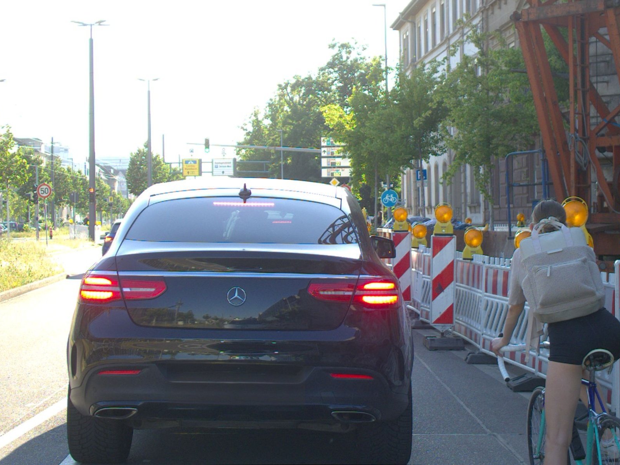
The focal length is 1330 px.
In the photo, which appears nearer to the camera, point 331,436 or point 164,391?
point 164,391

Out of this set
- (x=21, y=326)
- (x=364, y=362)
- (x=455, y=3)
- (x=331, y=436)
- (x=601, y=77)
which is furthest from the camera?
(x=455, y=3)

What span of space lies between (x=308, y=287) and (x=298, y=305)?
12 cm

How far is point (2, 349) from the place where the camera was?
14579 mm

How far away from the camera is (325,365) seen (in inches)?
273

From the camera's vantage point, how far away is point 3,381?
11812 mm

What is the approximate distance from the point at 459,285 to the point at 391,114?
28.5 meters

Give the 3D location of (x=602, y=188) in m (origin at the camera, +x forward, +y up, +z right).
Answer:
(15.57, 0.51, 3.43)

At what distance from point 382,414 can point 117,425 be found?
1.41 m

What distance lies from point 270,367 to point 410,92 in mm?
35278

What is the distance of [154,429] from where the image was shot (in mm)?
7862

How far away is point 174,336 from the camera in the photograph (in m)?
6.99

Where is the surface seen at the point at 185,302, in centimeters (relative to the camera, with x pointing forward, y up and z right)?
(701, -37, -66)

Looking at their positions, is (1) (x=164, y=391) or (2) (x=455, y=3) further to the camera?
(2) (x=455, y=3)

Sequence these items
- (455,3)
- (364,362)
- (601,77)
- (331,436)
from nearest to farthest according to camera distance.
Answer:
(364,362), (331,436), (601,77), (455,3)

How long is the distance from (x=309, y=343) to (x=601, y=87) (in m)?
9.92

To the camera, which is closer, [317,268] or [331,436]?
[317,268]

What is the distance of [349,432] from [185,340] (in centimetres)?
143

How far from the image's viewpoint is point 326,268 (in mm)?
7049

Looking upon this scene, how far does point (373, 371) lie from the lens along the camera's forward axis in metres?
7.02

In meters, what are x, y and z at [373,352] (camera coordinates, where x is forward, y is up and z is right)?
(7.02, -0.63, 0.34)

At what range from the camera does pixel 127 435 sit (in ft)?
24.2

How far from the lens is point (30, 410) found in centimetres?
1012
